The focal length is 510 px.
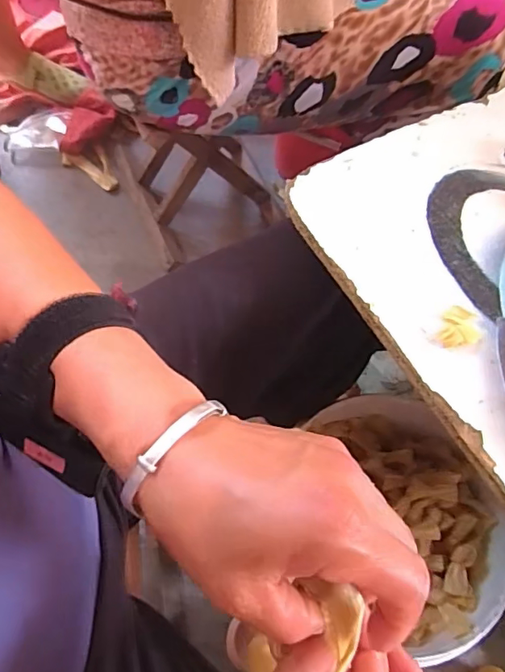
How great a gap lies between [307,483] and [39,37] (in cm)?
125.2

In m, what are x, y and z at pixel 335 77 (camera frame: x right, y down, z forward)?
(0.100, -0.309, 0.608)

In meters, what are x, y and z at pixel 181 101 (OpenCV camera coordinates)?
(-0.086, -0.284, 0.616)

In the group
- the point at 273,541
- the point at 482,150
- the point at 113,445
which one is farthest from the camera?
the point at 482,150

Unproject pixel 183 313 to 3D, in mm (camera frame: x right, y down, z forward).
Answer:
(-53, -18, 393)

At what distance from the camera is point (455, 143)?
1.402ft

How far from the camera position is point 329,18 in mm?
533

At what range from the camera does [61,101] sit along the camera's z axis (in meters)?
1.106

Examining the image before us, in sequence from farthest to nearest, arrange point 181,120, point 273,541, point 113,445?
1. point 181,120
2. point 113,445
3. point 273,541

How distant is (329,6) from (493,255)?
331mm

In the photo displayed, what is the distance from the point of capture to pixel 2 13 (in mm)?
1055

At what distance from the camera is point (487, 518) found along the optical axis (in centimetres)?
56.0

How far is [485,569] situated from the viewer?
1.797ft

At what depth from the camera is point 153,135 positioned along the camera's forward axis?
681 mm

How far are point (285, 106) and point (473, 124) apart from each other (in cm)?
26.9

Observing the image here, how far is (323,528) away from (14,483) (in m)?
0.202

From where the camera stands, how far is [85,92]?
111.2 cm

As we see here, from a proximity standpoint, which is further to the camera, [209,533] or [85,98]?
[85,98]

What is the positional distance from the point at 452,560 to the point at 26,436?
0.463 metres

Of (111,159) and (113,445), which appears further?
(111,159)

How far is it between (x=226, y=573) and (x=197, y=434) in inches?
2.05

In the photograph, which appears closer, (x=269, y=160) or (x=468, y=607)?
(x=468, y=607)

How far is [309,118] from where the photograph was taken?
66.0 centimetres
